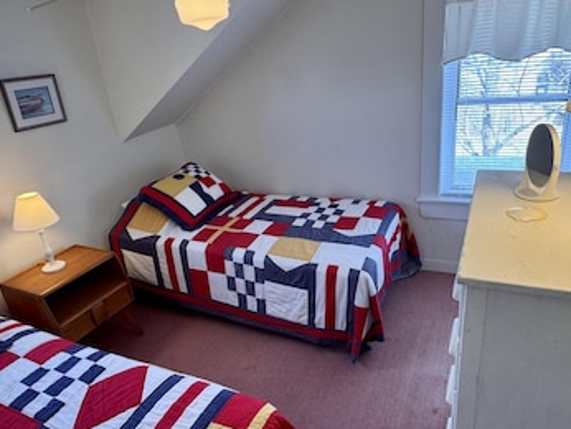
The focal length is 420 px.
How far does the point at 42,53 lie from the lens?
2494 millimetres

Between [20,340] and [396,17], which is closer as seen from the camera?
[20,340]

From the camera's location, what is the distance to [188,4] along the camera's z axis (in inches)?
51.6

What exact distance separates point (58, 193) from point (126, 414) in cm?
171

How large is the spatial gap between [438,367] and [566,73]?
5.84ft

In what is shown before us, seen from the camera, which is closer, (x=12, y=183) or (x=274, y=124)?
(x=12, y=183)

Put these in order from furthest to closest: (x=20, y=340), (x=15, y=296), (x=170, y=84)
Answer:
(x=170, y=84) → (x=15, y=296) → (x=20, y=340)

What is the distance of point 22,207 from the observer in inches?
87.8

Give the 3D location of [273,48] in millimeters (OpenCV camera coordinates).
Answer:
(-83, -1141, 2921)

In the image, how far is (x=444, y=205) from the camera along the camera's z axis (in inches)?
111

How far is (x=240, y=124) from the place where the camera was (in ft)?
10.7

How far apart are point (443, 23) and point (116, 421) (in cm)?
253

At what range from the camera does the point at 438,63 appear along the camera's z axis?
252cm

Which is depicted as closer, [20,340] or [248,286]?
[20,340]

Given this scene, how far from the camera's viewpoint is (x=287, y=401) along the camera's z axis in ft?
6.84

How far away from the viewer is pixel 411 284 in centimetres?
292

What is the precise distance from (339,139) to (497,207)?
1801mm

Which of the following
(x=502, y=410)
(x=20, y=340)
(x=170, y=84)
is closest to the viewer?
(x=502, y=410)

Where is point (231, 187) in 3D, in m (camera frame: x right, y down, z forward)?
(-0.44, -0.22, 3.53)

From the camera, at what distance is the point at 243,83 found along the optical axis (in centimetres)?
310

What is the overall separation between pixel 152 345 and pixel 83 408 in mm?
1136

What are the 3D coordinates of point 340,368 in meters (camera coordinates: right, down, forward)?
(0.30, 0.83, 2.25)

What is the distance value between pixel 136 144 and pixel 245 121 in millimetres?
823
